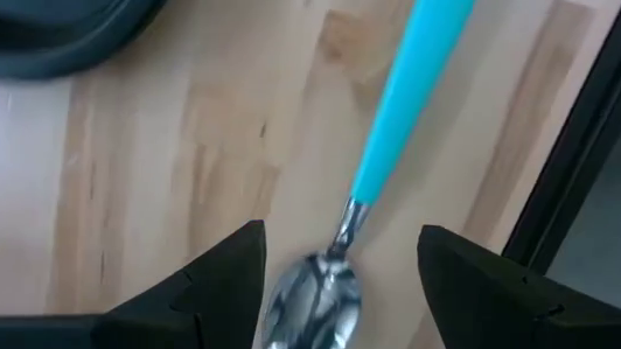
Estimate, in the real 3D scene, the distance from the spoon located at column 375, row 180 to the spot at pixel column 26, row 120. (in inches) 5.6 inches
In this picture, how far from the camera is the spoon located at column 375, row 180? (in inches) 5.6 inches
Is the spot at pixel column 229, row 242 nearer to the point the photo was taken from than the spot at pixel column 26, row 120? yes
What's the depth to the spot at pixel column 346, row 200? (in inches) 6.1 inches
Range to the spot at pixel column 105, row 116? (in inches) 5.9 inches
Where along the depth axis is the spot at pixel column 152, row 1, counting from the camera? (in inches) 5.3 inches
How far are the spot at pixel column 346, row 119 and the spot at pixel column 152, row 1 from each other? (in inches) 3.2 inches
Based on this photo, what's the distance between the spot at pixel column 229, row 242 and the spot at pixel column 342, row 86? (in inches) 3.1 inches
